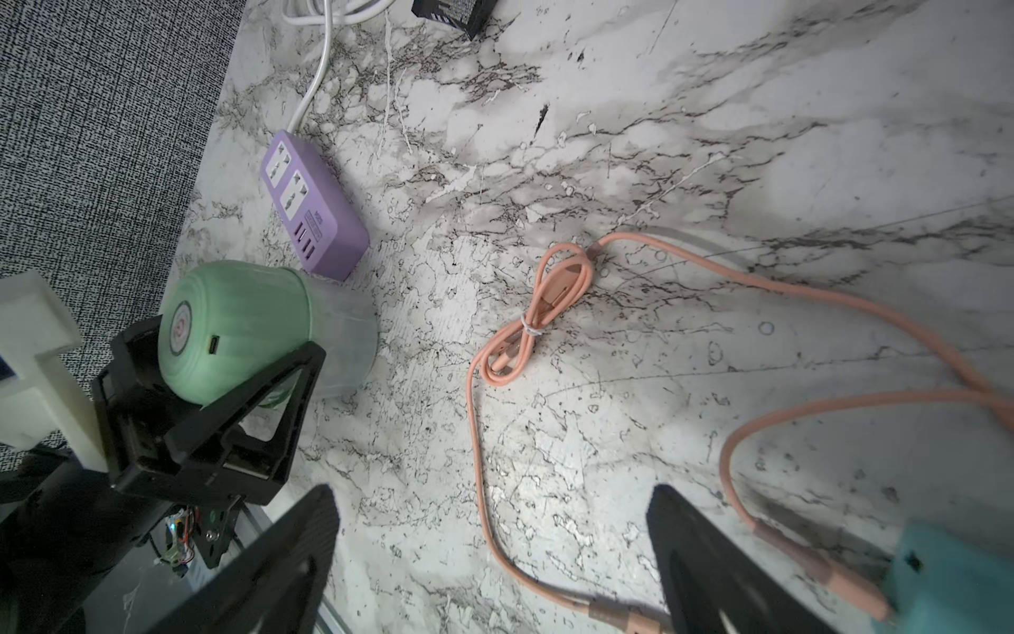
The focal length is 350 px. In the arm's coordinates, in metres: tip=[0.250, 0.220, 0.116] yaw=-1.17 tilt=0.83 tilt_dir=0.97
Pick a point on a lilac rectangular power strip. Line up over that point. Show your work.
Lilac rectangular power strip: at (322, 221)
Where the gripper would land: (600, 452)
Offset right in the picture ≈ -0.209 m
Offset up in the picture ≈ 0.154 m
Picture right, in the arm's axes = (cos(yaw), sin(yaw)) = (cos(-1.17), sin(-1.17)) = (0.390, -0.921)
Picture up, in the arm's axes = (-sin(yaw), cos(yaw)) = (0.921, 0.390)
Move = offset right × picture right + offset up × picture up = -0.209 × (0.390, -0.921) + 0.154 × (0.921, 0.390) = (0.060, 0.253) m
Goal = tip + move = (0.250, 0.220) + (0.060, 0.253) = (0.310, 0.473) m
Length of the move = √(0.060² + 0.253²) = 0.260 m
Lined up to begin with (within 0.02 m)? 0.260 ≥ 0.02, so no
